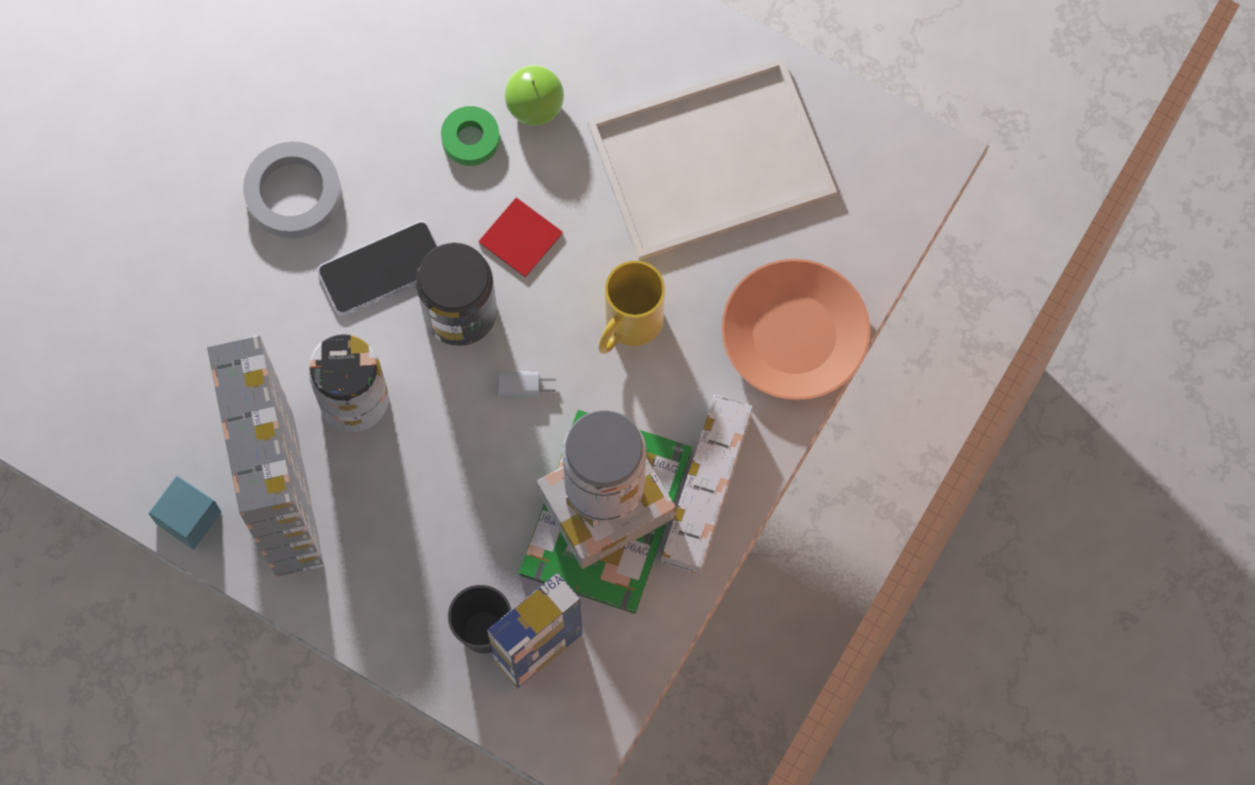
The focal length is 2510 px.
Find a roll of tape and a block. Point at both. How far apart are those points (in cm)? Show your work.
Roll of tape: at (465, 121), depth ≈ 300.8 cm
Block: at (184, 512), depth ≈ 282.8 cm
Gap across the image ≈ 55.1 cm
Depth gap = 300.8 - 282.8 = 18.0 cm
Total distance = sqrt(gap across the image^2 + depth gap^2) = sqrt(55.1^2 + 18.0^2) = 58.0 cm
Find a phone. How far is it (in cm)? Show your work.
Position in the image: (376, 268)
Edge pixels: (327, 292), (437, 243)
Size in pixels = sqrt((437 - 327)^2 + (292 - 243)^2) = 120 px
Physical size ≈ 14.2 cm
Distance = focal length * physical size / size in pixels = 2510 * 14.2 / 120 = 297.0 cm
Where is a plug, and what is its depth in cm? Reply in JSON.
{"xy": [521, 385], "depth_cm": 291.1}
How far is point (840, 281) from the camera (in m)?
2.95
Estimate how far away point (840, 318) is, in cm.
294.8
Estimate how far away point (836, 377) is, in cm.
291.6
